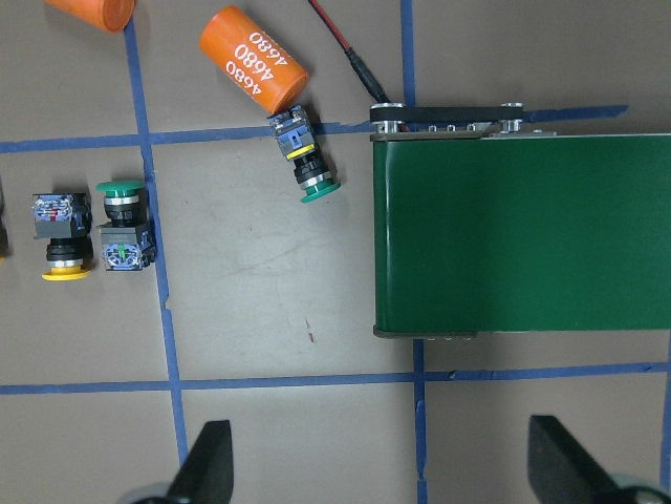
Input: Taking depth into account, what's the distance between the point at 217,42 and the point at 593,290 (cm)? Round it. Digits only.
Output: 35
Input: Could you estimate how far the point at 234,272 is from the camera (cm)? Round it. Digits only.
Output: 46
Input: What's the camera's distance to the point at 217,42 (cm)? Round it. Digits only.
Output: 38
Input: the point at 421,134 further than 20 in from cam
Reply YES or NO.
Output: NO
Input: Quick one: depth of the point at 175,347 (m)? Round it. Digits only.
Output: 0.48
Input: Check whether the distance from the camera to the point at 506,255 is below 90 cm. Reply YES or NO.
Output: YES
